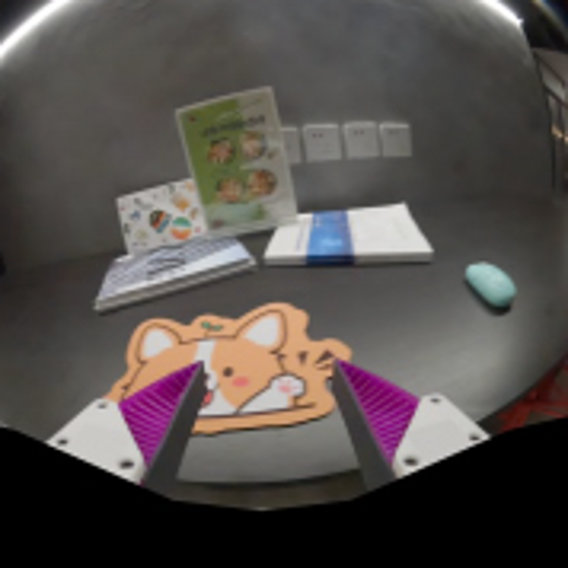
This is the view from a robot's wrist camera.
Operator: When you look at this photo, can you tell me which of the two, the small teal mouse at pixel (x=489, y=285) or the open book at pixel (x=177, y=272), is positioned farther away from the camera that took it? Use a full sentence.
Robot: Of the small teal mouse at pixel (x=489, y=285) and the open book at pixel (x=177, y=272), the one sitting further away is the open book.
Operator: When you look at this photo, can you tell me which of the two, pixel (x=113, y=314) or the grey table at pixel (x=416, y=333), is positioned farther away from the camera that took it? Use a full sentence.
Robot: Of pixel (x=113, y=314) and the grey table at pixel (x=416, y=333), the one sitting further away is pixel (x=113, y=314).
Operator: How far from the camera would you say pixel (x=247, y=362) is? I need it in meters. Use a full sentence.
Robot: From where the picture was taken, pixel (x=247, y=362) is about 0.297 m away.
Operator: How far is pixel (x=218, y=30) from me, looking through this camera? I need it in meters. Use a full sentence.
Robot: Seen from the camera, pixel (x=218, y=30) lies at a depth of 0.439 m.
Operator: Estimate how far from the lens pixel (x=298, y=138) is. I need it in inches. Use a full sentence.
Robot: From the viewpoint of this photo, pixel (x=298, y=138) is 23.5 in away.
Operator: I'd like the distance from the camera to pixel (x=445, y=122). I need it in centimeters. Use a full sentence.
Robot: The distance between the lens and pixel (x=445, y=122) is 59.1 cm.
